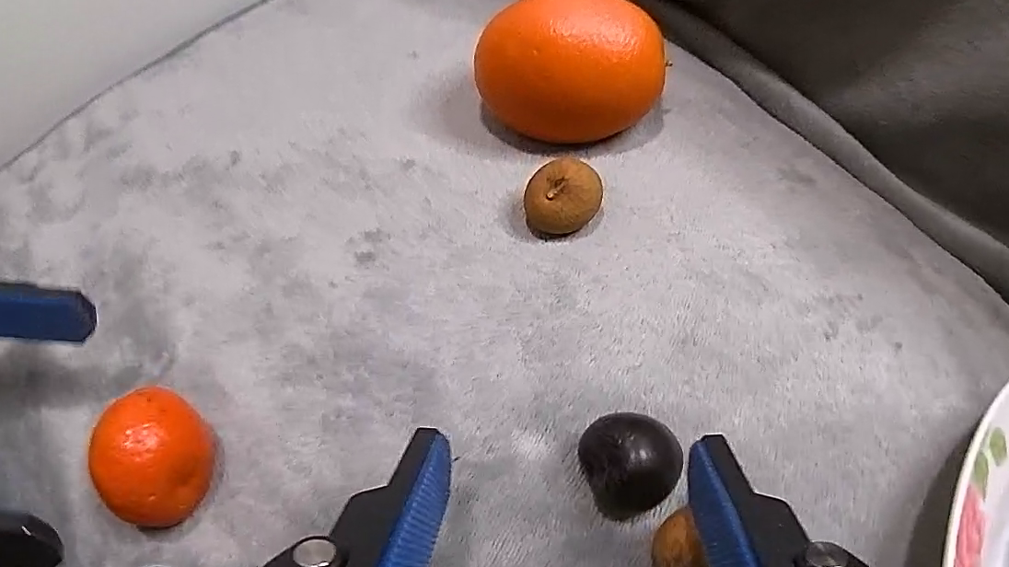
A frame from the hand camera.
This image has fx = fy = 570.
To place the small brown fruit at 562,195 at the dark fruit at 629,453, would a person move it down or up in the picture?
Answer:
down
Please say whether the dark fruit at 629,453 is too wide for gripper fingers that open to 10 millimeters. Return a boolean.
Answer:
true
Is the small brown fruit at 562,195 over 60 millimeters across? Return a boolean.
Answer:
false
